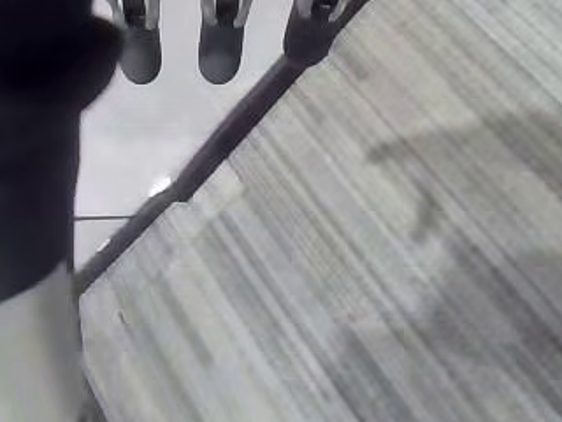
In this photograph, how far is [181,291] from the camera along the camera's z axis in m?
0.83

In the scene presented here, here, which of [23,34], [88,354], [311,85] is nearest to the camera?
[23,34]

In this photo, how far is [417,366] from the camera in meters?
0.69

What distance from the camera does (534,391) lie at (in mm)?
642

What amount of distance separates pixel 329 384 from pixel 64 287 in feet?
2.30

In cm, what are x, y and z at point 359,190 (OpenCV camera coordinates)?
(9.6, -2.7, 71.9)

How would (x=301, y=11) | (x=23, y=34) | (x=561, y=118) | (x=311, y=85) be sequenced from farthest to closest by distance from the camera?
(x=311, y=85) → (x=561, y=118) → (x=301, y=11) → (x=23, y=34)

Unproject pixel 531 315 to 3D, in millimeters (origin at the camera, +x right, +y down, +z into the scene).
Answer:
(261, 112, 643)

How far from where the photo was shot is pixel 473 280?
66.6 cm

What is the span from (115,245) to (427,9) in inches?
21.57

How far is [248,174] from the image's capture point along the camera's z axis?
78.5cm

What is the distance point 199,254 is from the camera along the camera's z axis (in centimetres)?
81.6

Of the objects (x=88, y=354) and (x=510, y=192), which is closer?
(x=510, y=192)

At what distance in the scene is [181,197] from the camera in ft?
2.69

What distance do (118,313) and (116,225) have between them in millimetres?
195

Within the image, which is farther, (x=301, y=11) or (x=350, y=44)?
(x=350, y=44)

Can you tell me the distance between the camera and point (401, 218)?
69.8 centimetres

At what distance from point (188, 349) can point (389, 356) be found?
29.9 centimetres

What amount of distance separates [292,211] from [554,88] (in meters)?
0.32

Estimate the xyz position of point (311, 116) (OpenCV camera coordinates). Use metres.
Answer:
(0.039, -0.129, 0.746)

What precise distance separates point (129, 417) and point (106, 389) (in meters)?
0.07

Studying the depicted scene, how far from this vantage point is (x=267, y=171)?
2.530ft

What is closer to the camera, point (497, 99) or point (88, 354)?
point (497, 99)
